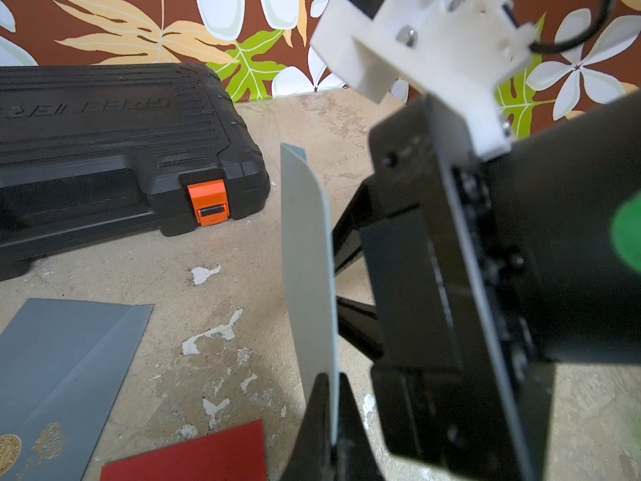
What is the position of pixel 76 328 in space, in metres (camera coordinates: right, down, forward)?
(-0.217, 0.073, 0.253)

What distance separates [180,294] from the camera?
0.285 metres

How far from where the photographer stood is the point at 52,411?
8.50 inches

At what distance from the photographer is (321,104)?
58.1cm

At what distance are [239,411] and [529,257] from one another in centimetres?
24.6

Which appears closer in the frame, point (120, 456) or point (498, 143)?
point (498, 143)

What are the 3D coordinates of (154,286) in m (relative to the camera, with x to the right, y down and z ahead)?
(-0.171, 0.044, 0.288)

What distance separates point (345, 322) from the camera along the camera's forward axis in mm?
113

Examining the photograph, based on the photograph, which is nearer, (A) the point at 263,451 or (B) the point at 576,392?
(A) the point at 263,451

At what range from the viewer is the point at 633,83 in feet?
1.221

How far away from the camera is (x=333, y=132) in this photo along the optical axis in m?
0.516

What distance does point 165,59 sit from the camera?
1.514 ft

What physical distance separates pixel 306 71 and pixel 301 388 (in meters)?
0.606

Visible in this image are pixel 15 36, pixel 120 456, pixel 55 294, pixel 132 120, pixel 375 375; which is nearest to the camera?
pixel 375 375

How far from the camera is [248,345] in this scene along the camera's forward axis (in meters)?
0.263

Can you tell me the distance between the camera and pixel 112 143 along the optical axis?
0.292 m

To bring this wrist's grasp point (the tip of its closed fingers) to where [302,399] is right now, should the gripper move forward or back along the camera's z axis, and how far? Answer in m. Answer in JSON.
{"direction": "forward", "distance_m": 0.145}

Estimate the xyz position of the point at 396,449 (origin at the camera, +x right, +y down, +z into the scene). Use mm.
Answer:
(15, 39, 54)

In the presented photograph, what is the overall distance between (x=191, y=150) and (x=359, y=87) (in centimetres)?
25.5

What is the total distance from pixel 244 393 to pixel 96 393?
0.374 feet

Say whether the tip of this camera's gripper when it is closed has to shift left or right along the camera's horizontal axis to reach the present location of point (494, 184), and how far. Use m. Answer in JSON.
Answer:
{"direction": "right", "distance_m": 0.036}

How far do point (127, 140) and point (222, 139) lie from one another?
0.094 m

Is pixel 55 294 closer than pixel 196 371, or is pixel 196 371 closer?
pixel 196 371

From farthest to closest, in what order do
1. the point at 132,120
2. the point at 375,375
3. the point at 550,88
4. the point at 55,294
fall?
1. the point at 550,88
2. the point at 132,120
3. the point at 55,294
4. the point at 375,375

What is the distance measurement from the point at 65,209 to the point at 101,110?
120 mm

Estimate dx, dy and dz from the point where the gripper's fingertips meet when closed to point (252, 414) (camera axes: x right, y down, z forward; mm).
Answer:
(-61, 87, 135)

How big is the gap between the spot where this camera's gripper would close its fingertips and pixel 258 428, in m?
0.168
